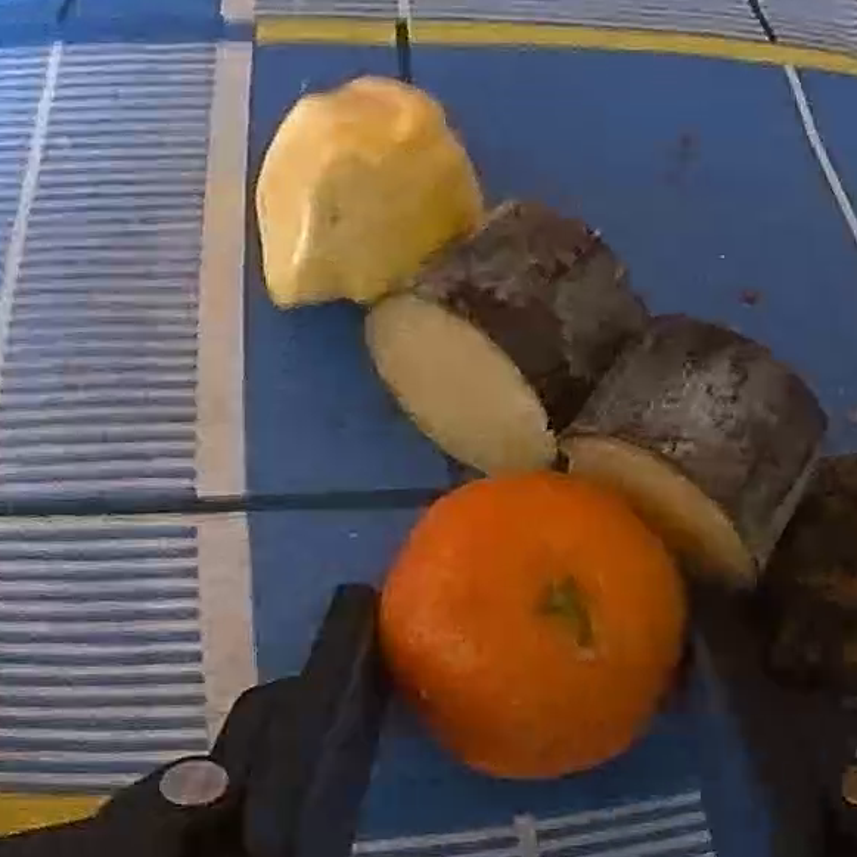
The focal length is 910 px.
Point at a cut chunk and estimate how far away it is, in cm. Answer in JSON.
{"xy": [515, 320], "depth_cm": 12.0}
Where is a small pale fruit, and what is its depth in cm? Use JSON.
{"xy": [368, 188], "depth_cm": 13.1}
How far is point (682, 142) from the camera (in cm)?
19.2
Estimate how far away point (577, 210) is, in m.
0.18
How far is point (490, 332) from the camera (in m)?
0.12
